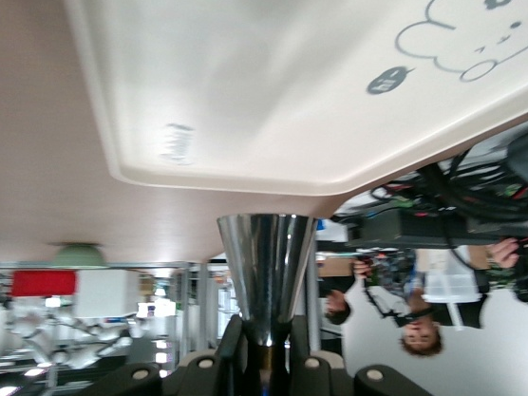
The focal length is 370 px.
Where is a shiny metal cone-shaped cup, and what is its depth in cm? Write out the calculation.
Position in the image: (267, 247)
Endpoints: (266, 215), (266, 346)
Size in pixels = 346 - 215 = 131 px
True size ~ 4.9 cm
Distance = focal length * true size / size in pixels = 370 * 4.9 / 131 = 13.8 cm
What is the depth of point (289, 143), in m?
0.278
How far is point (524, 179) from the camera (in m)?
0.319
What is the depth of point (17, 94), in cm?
19.8
